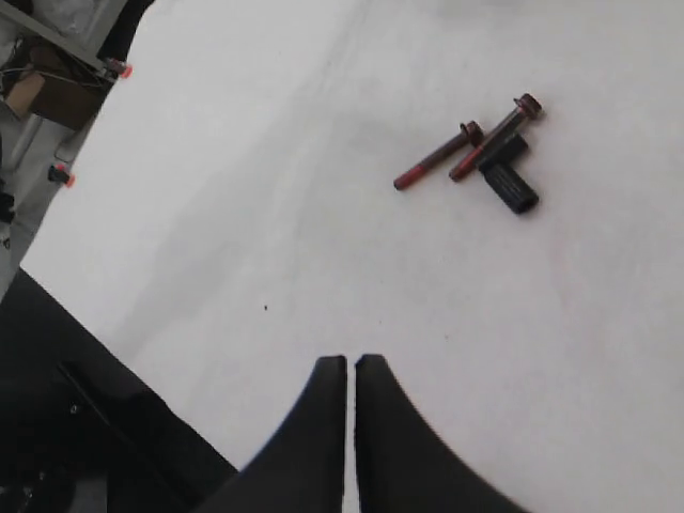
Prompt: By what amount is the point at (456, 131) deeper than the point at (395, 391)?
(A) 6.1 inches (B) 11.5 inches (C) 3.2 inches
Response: B

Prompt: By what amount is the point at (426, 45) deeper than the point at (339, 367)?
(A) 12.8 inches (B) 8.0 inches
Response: A

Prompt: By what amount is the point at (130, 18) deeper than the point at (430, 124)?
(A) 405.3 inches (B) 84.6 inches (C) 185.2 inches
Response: B

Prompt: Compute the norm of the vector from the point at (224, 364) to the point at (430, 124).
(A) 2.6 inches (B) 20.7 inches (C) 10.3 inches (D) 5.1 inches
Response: C

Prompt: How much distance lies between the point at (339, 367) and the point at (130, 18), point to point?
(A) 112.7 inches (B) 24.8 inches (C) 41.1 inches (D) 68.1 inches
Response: A

